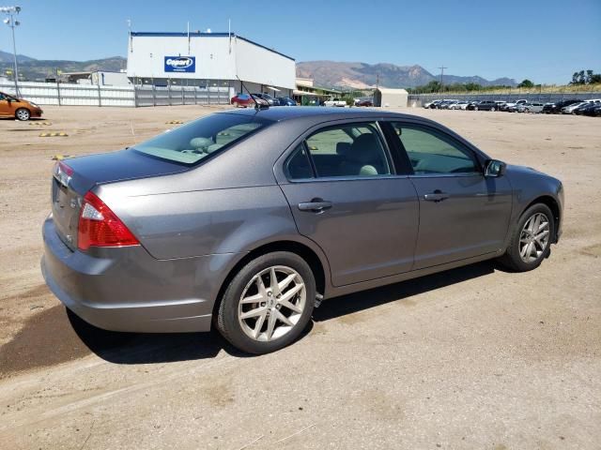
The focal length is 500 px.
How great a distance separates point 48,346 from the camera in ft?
11.4

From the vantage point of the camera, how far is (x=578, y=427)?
284 cm

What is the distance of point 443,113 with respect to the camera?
52375mm

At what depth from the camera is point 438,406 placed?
9.78 feet

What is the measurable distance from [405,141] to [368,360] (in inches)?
71.9

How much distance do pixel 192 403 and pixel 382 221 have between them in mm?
1885

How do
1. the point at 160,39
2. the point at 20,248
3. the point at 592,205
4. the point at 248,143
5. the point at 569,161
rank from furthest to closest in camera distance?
the point at 160,39
the point at 569,161
the point at 592,205
the point at 20,248
the point at 248,143

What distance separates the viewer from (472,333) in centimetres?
391

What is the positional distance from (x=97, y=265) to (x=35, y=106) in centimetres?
2674

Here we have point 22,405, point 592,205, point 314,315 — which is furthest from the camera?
point 592,205

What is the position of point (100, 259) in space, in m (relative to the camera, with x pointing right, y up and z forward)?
(-1.16, -0.20, 2.91)

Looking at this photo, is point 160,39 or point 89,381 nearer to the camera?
point 89,381

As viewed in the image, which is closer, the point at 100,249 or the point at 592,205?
the point at 100,249

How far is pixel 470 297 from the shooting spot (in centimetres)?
461

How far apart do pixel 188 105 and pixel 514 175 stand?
2257 inches

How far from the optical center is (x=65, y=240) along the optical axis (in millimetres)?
3252

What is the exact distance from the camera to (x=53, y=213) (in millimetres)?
3627

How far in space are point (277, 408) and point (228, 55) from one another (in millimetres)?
75119

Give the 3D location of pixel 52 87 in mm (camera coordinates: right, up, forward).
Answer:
(-22271, 12335, 44938)

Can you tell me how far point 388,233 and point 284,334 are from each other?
3.69 feet

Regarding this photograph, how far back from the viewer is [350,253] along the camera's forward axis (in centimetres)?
372

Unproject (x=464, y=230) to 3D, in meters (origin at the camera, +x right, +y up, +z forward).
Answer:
(1.45, -0.05, 4.44)

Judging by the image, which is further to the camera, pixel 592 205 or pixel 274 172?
pixel 592 205
